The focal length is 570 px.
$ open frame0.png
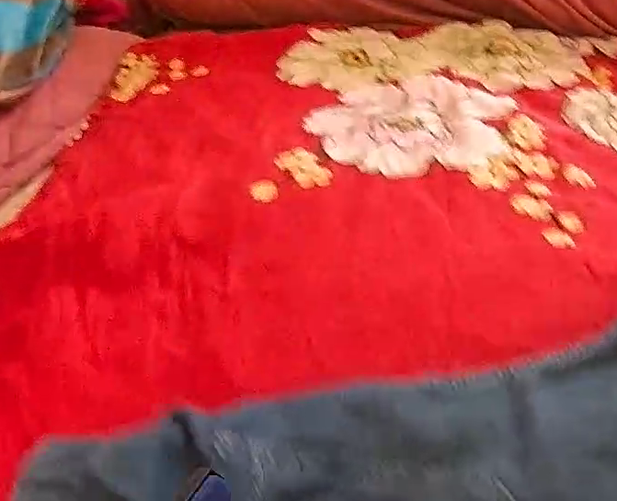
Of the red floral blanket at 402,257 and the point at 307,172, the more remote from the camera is the point at 307,172.
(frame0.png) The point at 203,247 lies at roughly 13.0 inches from the camera.
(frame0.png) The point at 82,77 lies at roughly 22.4 inches from the camera.
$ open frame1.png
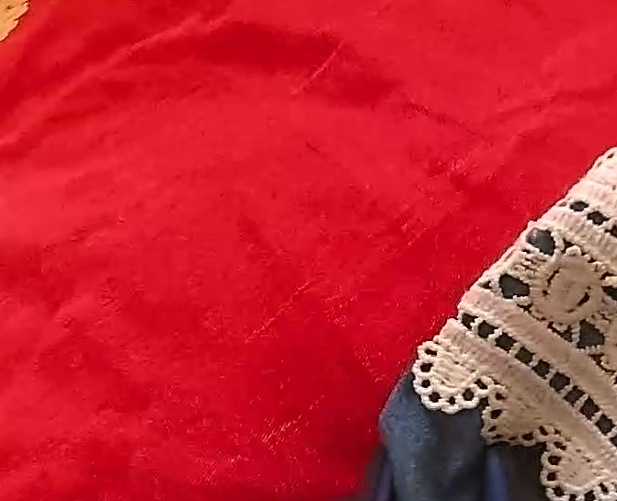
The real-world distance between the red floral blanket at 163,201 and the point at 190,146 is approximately 0.9 inches.
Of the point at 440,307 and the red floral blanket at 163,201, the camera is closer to the point at 440,307.
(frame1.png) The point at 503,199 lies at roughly 5.4 inches from the camera.
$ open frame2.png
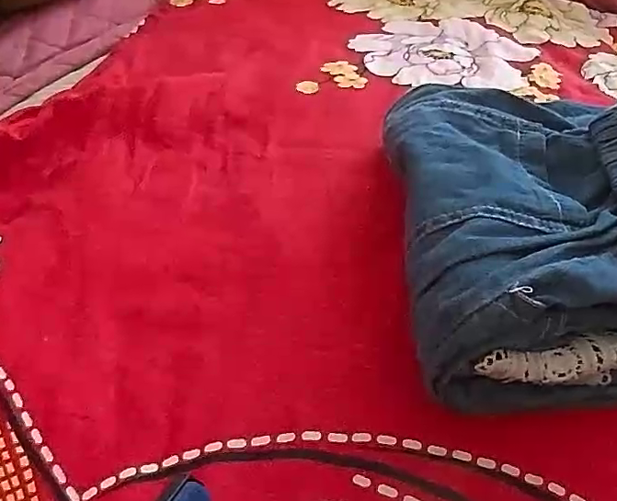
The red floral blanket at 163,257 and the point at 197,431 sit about 4.0 inches from each other.
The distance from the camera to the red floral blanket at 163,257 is 10.7 inches.
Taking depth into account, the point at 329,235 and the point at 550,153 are 4.6 inches apart.
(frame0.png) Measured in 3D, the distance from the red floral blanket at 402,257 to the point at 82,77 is 17.8 inches.
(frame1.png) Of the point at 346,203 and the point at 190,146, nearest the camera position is the point at 346,203.
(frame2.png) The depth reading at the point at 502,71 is 16.7 inches.
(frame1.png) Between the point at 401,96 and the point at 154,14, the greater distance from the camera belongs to the point at 154,14.
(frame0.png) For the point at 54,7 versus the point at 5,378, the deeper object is the point at 54,7.
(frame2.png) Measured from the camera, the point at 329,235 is 11.0 inches away.
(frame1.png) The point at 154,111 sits 7.8 inches from the camera.
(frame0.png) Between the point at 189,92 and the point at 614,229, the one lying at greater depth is the point at 189,92.
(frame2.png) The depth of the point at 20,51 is 19.1 inches.
